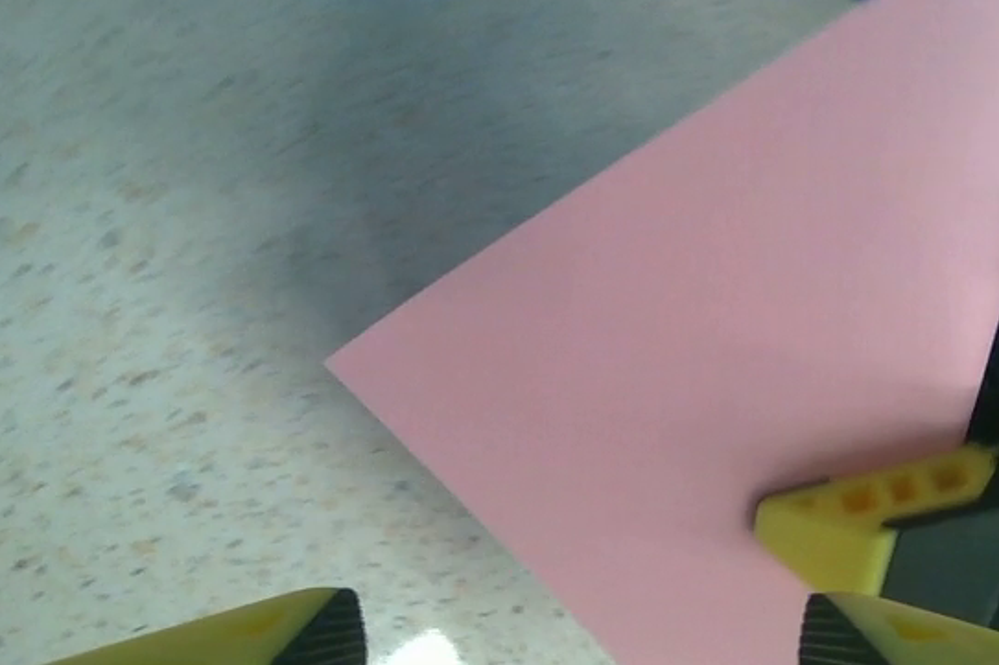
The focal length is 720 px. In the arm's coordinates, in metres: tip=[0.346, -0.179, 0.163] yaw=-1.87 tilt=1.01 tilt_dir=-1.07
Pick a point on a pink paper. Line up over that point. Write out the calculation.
Pink paper: at (758, 308)
Spot straight below the gripper: (170, 551)
Offset right in the image ~ 0.084 m
Offset up in the image ~ 0.061 m
Image right, in the arm's axes = (cos(yaw), sin(yaw)) = (cos(-1.87), sin(-1.87)) = (-0.295, -0.956)
Image up, in the arm's axes = (-sin(yaw), cos(yaw)) = (0.956, -0.295)
Move = offset right * image right + offset up * image up = 0.084 * (-0.295, -0.956) + 0.061 * (0.956, -0.295) = (0.034, -0.098) m
Target = tip + move = (0.346, -0.179) + (0.034, -0.098) = (0.380, -0.277) m
Length of the move = sqrt(0.034**2 + (-0.098)**2) = 0.104 m
Lined up before the move (within 0.02 m)? 0.104 >= 0.02, so no
